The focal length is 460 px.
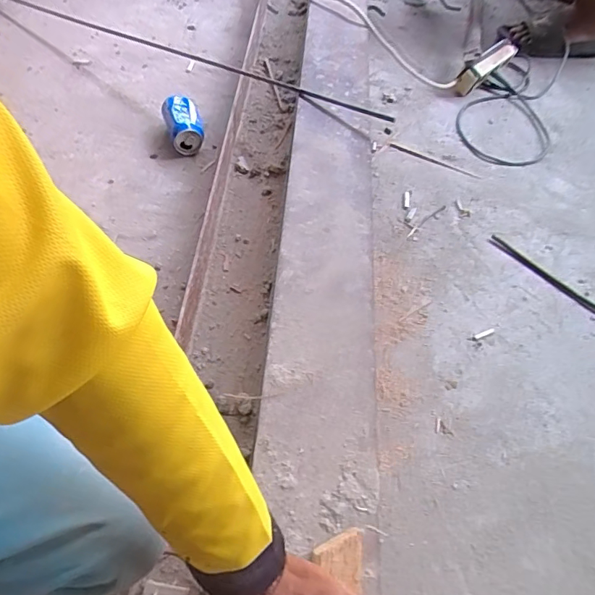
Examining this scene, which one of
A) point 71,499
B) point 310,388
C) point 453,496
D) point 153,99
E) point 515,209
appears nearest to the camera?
point 71,499

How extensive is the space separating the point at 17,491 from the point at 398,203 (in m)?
0.704

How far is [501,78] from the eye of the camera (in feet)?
3.518

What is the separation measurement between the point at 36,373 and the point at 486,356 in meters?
0.608

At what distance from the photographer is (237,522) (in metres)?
0.264

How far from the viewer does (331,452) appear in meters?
0.437

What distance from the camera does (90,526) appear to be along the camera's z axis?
1.107ft

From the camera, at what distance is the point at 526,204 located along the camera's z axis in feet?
2.740

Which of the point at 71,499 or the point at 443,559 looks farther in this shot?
the point at 443,559

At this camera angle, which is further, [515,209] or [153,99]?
[153,99]

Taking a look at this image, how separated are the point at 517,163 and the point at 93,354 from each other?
0.928 metres

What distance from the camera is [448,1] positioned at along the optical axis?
4.077 ft

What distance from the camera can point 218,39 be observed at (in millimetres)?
1142

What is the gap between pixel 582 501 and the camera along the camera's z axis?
0.544 metres

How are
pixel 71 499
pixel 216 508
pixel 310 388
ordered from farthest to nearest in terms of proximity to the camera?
pixel 310 388 > pixel 71 499 > pixel 216 508

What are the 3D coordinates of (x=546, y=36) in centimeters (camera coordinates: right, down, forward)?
(62.8, -65.9, 115.9)

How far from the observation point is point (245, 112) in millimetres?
875

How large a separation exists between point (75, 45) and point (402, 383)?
1.083 metres

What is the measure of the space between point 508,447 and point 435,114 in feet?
2.370

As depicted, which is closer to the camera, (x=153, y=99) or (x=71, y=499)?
(x=71, y=499)

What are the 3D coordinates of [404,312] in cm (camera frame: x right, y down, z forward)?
(16.1, 2.2, 69.2)

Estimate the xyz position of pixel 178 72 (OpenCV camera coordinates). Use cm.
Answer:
(-26.9, -50.8, 103.7)

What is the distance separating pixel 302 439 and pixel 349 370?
0.089 meters
